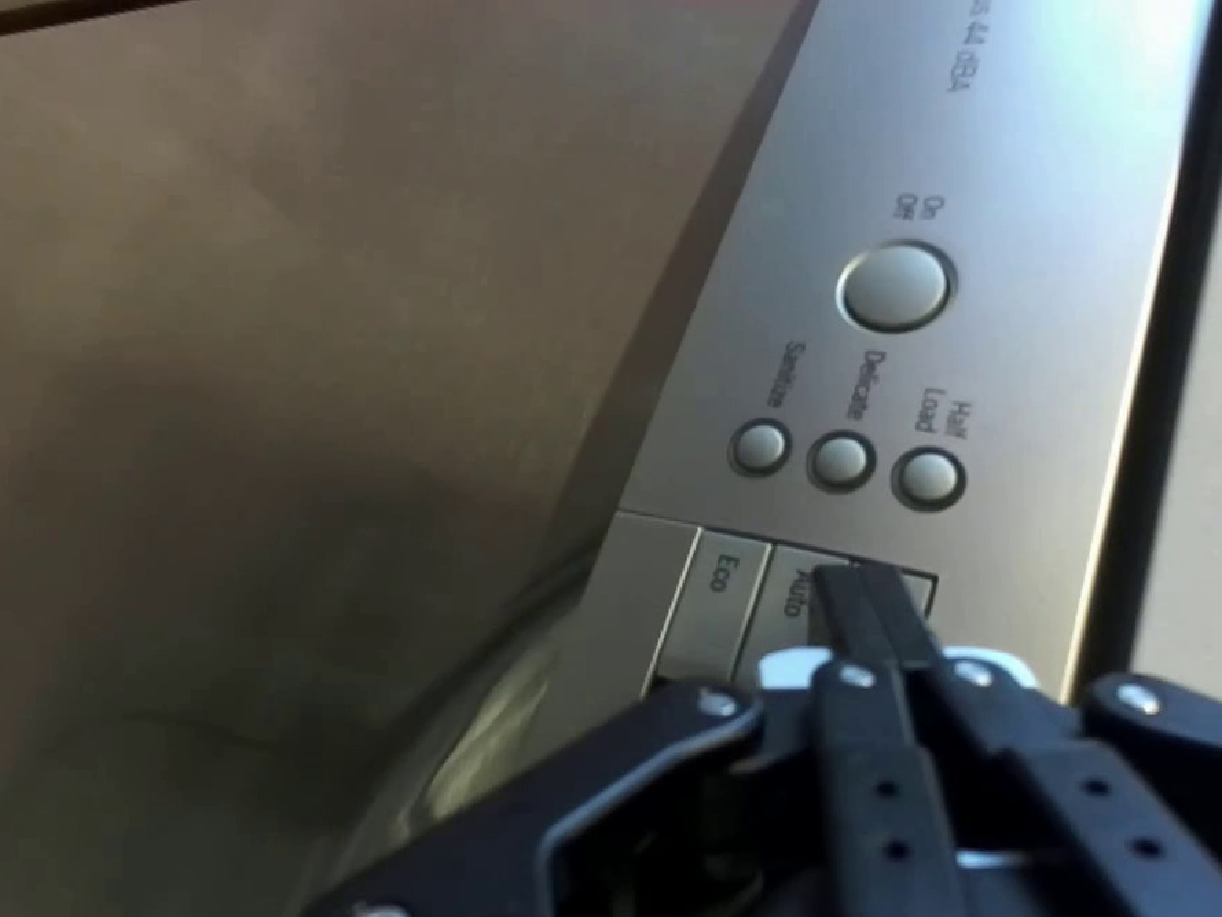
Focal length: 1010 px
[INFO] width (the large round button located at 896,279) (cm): 2.2
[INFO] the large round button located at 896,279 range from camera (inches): 8.2
